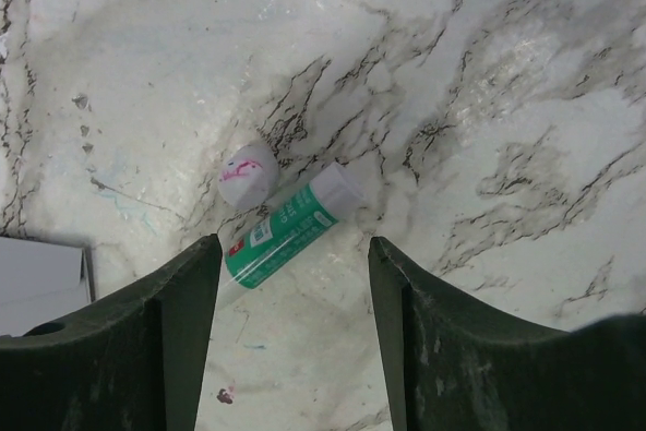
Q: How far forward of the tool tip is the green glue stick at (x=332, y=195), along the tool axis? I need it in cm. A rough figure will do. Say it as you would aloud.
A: Two centimetres.
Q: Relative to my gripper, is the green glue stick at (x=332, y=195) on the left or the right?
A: Right.
